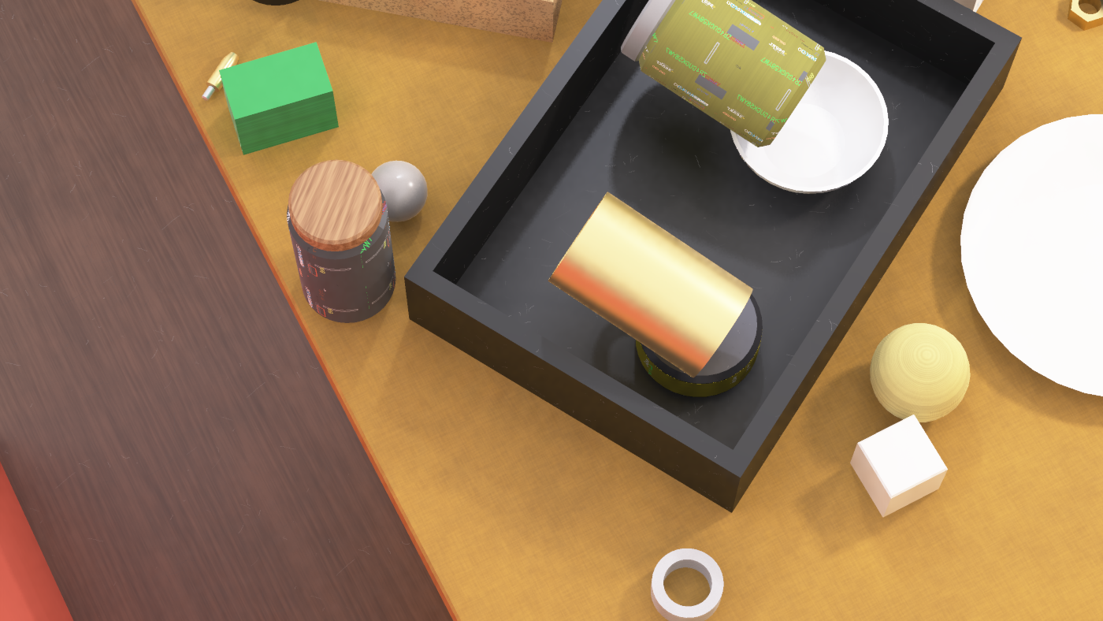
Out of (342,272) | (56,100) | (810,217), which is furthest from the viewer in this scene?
(56,100)

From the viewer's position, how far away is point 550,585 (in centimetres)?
165.9

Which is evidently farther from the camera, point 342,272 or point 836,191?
point 836,191

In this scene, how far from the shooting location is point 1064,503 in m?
1.683

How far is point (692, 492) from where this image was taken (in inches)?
66.30

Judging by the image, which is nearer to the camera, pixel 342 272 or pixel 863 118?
pixel 342 272

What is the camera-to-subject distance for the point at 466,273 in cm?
174.0

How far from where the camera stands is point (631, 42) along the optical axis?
169.3cm

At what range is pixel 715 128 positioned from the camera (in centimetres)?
178.4

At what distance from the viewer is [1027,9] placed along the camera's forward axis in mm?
1826

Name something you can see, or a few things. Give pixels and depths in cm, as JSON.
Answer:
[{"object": "mug", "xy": [651, 285], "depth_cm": 160.0}, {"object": "nut", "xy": [1083, 17], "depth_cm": 180.8}]

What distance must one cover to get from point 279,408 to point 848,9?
87.7 cm

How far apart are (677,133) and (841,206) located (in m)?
0.128

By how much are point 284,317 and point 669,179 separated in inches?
32.32

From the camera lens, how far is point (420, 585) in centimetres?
240.1

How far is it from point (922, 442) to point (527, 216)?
321 millimetres

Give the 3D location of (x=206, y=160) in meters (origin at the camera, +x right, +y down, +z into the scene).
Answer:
(-0.355, -0.154, 2.569)

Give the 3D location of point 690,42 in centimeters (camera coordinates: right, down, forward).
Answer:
(9.3, -18.0, 167.5)
